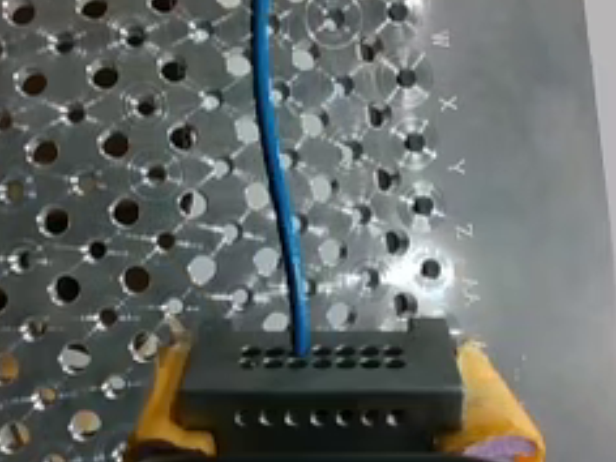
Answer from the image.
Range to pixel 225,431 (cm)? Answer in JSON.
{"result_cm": 11.0}
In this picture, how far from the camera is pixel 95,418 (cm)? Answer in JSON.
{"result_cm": 22.7}
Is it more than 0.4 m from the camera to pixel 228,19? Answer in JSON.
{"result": false}
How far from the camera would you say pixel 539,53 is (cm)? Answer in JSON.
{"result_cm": 25.3}
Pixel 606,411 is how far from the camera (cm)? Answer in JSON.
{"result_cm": 25.5}
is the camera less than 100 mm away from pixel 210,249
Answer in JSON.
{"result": false}
